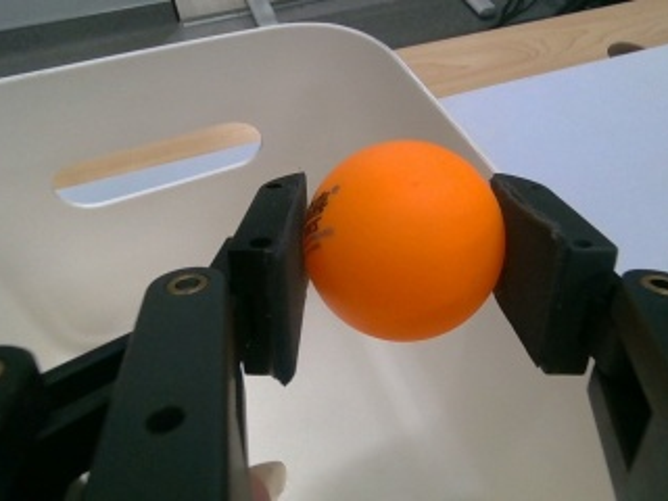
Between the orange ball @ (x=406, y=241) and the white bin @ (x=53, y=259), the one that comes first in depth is the orange ball.
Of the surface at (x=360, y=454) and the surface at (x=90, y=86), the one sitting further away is the surface at (x=360, y=454).
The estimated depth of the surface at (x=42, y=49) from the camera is 151.9 cm.
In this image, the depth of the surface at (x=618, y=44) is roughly 45.3 cm.
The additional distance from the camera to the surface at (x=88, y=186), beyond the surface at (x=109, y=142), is 14.1 cm.
